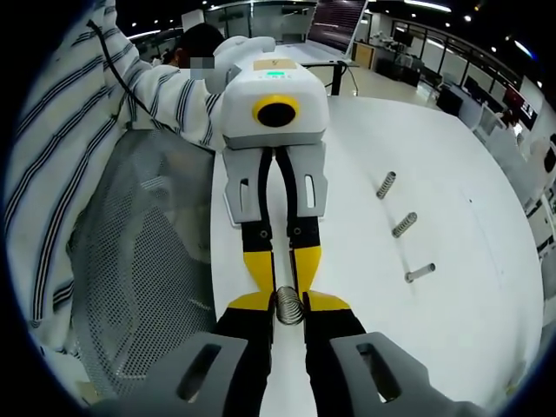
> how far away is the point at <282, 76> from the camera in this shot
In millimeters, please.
79
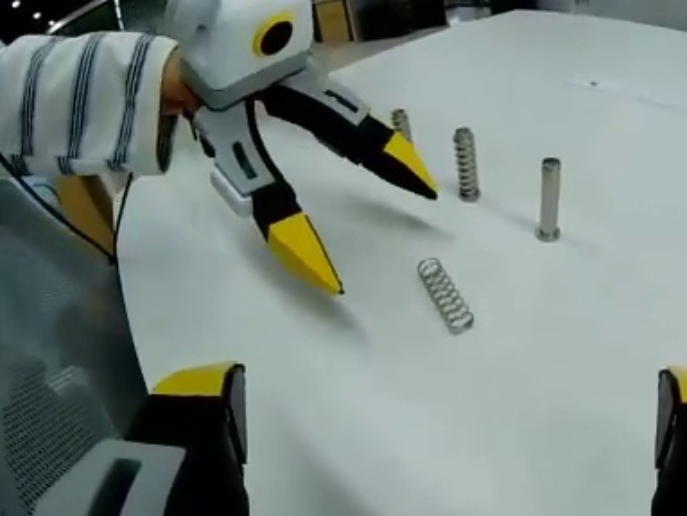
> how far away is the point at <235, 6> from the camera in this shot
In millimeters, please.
159
